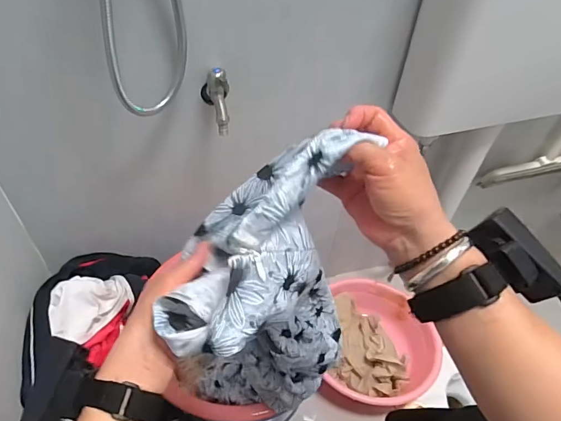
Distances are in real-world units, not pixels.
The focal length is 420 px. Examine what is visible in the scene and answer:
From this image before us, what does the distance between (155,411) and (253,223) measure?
0.500 metres

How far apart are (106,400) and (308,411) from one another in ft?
2.303

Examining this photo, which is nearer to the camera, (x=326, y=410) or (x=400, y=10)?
(x=400, y=10)

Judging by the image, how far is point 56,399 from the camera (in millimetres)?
294

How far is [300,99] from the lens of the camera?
0.746 meters

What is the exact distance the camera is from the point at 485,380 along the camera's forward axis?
0.311 m

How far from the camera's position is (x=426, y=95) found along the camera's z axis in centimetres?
77.5

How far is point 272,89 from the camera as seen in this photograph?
28.80 inches

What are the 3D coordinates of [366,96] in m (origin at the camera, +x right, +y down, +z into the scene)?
(0.146, -0.200, 0.762)

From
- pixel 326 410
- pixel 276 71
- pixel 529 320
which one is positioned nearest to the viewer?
pixel 529 320

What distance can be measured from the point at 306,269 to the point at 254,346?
18.3cm

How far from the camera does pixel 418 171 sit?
0.324m

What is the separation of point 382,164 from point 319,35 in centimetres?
45.1

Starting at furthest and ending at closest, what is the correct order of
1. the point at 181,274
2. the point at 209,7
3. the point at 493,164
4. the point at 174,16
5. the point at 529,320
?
the point at 493,164
the point at 209,7
the point at 174,16
the point at 181,274
the point at 529,320

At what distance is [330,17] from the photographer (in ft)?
2.225

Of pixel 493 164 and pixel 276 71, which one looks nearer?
pixel 276 71

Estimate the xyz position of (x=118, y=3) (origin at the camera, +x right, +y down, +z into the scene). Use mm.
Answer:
(-219, -277, 544)

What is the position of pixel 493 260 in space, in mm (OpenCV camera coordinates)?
(150, 36, 320)

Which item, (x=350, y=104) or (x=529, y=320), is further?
(x=350, y=104)

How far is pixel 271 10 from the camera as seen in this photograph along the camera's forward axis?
661mm

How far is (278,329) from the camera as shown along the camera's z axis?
0.463 metres

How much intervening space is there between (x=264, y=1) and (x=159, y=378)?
0.564 m

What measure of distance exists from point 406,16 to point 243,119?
29.8 cm
